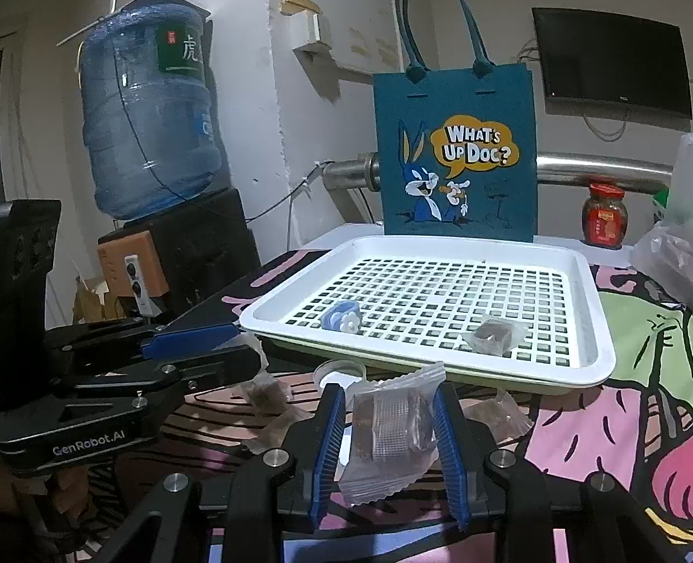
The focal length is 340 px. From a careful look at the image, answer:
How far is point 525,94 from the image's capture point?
0.398 m

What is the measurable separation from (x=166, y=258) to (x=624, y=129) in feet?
5.864

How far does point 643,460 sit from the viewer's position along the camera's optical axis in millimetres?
123

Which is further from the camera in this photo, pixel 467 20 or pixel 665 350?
pixel 467 20

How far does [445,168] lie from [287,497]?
1.760ft

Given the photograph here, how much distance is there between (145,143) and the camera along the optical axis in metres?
0.449

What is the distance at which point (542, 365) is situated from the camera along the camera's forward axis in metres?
0.182

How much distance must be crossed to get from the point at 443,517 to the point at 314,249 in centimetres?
47.8

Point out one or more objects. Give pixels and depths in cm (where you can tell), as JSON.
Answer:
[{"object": "blue felt bag", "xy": [453, 156], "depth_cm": 50.4}, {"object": "red-lidded jar", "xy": [605, 214], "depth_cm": 41.8}, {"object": "big blue water bottle", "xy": [149, 117]}, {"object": "dark brown block", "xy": [391, 430], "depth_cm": 11.4}]

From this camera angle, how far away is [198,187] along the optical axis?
1.887 ft

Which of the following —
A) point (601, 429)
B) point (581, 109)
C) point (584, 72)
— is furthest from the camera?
point (581, 109)

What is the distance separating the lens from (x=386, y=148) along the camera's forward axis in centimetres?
54.3

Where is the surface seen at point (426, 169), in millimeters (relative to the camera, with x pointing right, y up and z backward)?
(128, 188, -533)

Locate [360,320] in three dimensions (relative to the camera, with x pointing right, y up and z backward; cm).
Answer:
(1.2, -3.5, -31.1)

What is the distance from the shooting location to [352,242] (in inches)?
19.04

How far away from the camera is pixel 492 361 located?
0.197m

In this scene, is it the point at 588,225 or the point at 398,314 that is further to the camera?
the point at 588,225

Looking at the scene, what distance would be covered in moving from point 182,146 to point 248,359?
48.7 centimetres
